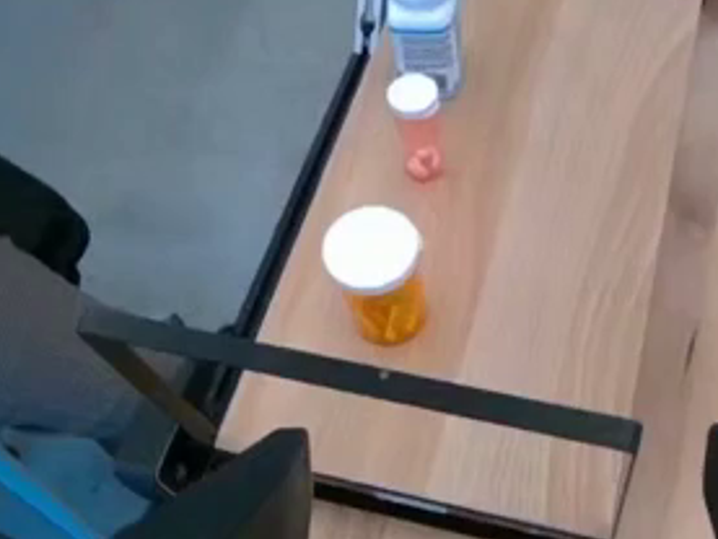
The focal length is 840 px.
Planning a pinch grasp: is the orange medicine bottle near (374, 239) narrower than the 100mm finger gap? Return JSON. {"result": true}
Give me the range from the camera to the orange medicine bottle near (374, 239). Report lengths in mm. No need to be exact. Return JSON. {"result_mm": 386}
